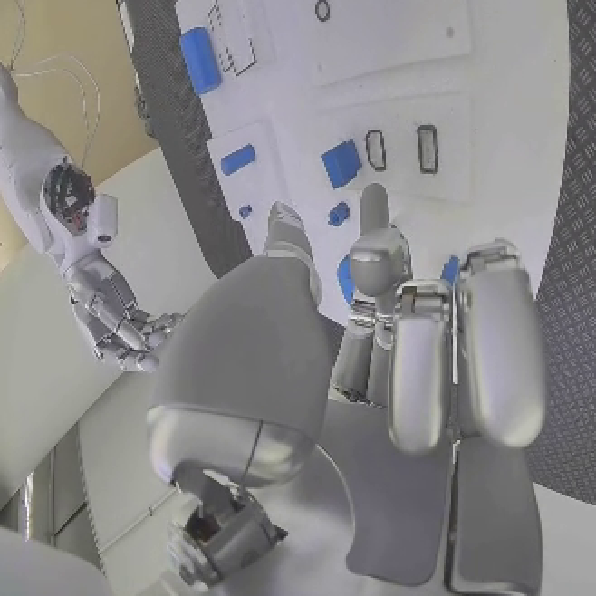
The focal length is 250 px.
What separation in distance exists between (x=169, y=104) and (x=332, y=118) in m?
0.391

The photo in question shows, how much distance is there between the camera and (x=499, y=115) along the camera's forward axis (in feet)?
0.266

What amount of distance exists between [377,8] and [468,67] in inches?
2.21

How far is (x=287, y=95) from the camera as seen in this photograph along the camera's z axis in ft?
0.577

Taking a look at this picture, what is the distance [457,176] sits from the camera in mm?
112

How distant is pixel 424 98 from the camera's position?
10.3cm

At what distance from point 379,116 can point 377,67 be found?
0.98 inches

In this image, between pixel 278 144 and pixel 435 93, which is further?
pixel 278 144

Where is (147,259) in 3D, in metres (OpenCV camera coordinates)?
(-0.909, -0.160, 1.330)

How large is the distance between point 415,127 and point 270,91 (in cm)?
13.6

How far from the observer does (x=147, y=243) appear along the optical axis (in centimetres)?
130.0

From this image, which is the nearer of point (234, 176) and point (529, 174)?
point (529, 174)

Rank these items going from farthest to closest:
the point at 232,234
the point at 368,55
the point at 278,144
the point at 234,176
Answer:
the point at 232,234 > the point at 234,176 > the point at 278,144 > the point at 368,55

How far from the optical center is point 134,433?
114.2 cm

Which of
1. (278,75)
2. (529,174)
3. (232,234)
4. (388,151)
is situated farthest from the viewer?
(232,234)

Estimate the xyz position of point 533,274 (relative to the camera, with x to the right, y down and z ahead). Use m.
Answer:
(0.144, -0.007, 0.107)

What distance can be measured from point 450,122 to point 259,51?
15.2 cm

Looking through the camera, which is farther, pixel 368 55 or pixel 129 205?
pixel 129 205

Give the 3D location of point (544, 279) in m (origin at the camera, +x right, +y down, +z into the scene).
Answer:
(0.155, -0.004, 0.106)

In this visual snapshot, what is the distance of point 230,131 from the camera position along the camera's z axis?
259 millimetres

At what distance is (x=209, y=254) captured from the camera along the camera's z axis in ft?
1.991

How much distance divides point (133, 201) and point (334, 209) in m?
1.427

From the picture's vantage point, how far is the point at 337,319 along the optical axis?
30.4cm
